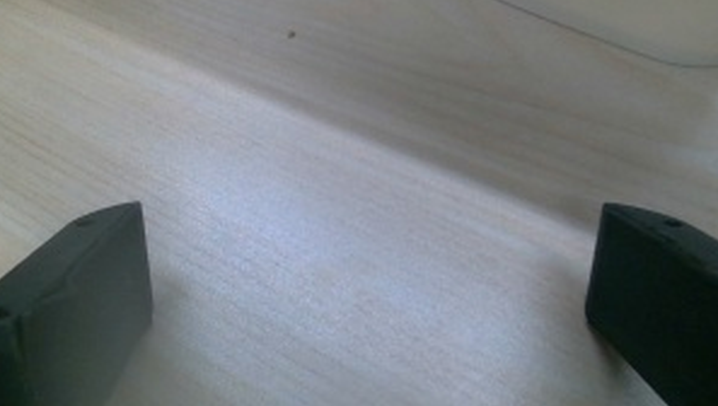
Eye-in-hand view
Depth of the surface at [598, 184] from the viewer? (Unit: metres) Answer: 0.132 metres
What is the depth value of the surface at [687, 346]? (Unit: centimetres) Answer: 7.7 centimetres
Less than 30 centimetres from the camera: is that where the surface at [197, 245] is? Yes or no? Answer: yes
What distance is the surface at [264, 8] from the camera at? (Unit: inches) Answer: 6.0 inches
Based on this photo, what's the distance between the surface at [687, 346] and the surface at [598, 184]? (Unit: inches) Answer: 2.4 inches
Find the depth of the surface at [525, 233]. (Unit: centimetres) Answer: 12.5 centimetres
